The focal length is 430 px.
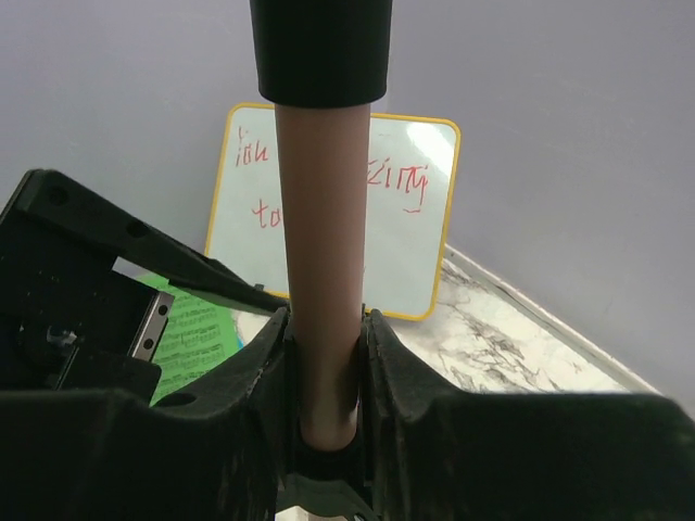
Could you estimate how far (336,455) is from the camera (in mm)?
133

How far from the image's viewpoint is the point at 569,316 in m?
0.615

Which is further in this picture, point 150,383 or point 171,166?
point 171,166

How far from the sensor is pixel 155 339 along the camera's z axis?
0.232m

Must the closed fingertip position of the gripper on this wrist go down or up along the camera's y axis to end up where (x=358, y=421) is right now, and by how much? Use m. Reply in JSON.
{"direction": "down", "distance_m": 0.030}

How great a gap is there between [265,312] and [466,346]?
43.2 centimetres

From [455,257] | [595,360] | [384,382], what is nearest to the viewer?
[384,382]

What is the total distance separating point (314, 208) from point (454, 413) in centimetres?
5.7

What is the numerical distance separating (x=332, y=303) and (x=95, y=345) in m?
0.151

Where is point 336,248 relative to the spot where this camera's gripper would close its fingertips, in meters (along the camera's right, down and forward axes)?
(0.003, -0.023, -0.057)

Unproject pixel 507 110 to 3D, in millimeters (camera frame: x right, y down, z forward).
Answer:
(224, -220, 605)

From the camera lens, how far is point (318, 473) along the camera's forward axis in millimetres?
131

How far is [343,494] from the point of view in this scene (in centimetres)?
13.4

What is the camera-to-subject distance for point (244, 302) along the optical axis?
0.193 m

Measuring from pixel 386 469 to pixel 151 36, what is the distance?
26.53 inches

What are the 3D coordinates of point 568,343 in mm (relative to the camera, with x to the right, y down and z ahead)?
(302, 111, 586)

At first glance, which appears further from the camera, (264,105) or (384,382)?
(264,105)

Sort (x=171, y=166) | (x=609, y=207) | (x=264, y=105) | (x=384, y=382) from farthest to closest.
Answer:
(x=171, y=166) > (x=264, y=105) > (x=609, y=207) > (x=384, y=382)

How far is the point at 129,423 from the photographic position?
38 millimetres

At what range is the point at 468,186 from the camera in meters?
0.714

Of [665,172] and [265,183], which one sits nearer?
[665,172]

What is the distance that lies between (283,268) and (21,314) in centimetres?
44.6

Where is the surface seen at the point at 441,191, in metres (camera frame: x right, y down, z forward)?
(0.123, -0.098, 0.579)

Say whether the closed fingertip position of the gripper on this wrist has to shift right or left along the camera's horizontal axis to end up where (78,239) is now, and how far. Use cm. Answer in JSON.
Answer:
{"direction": "left", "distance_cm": 11.1}

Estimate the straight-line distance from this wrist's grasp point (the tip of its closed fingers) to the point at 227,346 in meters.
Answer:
0.452

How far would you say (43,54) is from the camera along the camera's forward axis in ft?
1.737

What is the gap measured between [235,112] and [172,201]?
0.611ft
